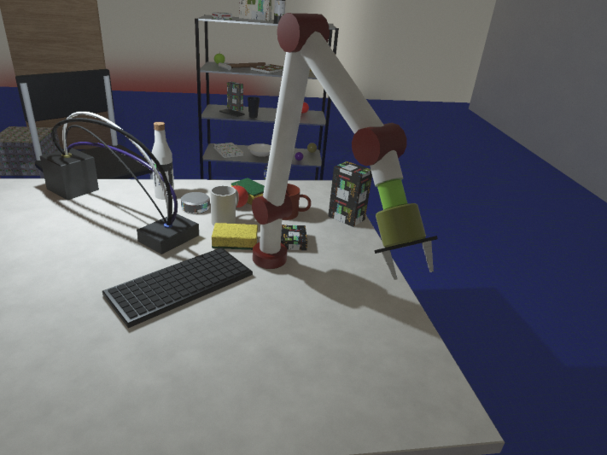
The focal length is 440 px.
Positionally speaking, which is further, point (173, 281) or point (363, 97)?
point (173, 281)

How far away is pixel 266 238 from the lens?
3.403 feet

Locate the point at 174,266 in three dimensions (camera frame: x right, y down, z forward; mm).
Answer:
(-299, 91, 1009)

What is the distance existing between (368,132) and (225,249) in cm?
53.8

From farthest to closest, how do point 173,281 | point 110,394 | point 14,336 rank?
point 173,281 > point 14,336 > point 110,394

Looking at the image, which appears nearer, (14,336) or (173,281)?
(14,336)

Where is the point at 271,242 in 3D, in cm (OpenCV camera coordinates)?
(-7.8, 3.6, 104.2)

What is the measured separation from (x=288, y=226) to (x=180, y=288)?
0.367m

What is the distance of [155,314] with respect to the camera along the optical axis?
0.878 meters

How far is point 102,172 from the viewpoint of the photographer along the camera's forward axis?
2.004 meters

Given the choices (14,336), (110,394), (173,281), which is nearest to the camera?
(110,394)

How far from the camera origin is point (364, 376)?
2.605ft

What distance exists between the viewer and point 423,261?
2.411 meters

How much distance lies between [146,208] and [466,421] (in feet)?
3.242

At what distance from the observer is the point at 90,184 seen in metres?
1.334

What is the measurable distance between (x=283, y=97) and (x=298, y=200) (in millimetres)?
470

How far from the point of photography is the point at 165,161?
4.217ft

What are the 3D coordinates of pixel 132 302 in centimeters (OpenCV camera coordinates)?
(-34.9, 15.3, 88.8)

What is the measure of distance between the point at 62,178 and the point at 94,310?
21.84 inches

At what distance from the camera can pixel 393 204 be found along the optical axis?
2.429 ft

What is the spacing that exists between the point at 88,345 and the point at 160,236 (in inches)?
13.53

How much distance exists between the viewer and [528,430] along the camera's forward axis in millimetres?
1522
